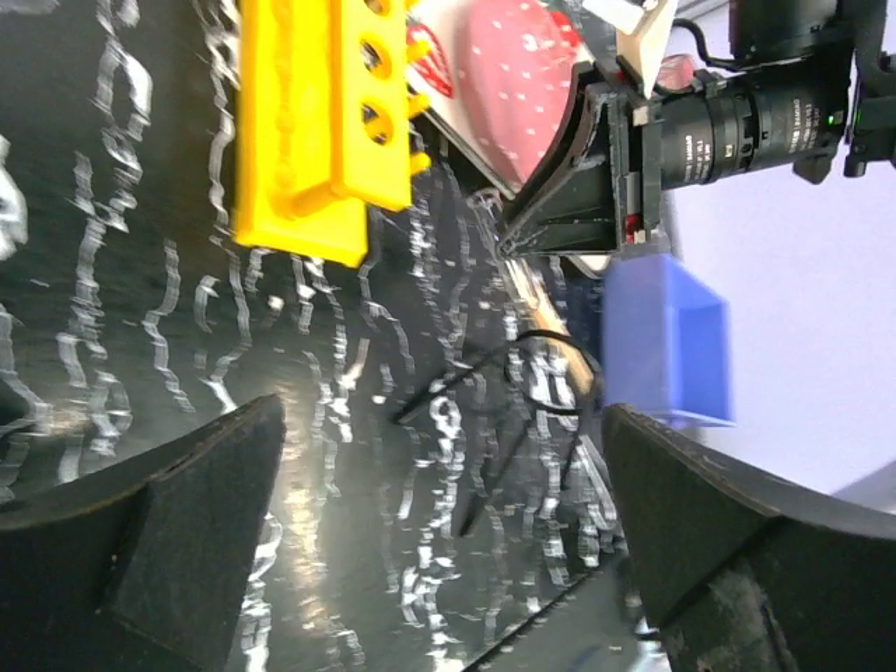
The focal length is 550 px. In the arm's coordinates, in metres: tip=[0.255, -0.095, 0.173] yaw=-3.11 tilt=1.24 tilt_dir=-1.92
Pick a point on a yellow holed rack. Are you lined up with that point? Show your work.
Yellow holed rack: pixel (331, 94)
Spot straight below the gripper: (192, 428)
Offset right in the picture ≈ 0.009 m
Offset up in the picture ≈ 0.143 m
Picture right, in the arm's axes = (cos(yaw), sin(yaw)) = (cos(-3.11), sin(-3.11)) = (-1.000, -0.032)
Picture up, in the arm's axes = (-sin(yaw), cos(yaw)) = (0.032, -1.000)
Move = offset right * picture right + offset up * picture up = 0.009 * (-1.000, -0.032) + 0.143 * (0.032, -1.000) = (-0.004, -0.143) m
Goal = tip + move = (0.255, -0.095) + (-0.004, -0.143) = (0.251, -0.238) m
Length of the move = sqrt((-0.004)^2 + (-0.143)^2) = 0.143 m
Lined up (within 0.02 m)? 0.143 >= 0.02, so no
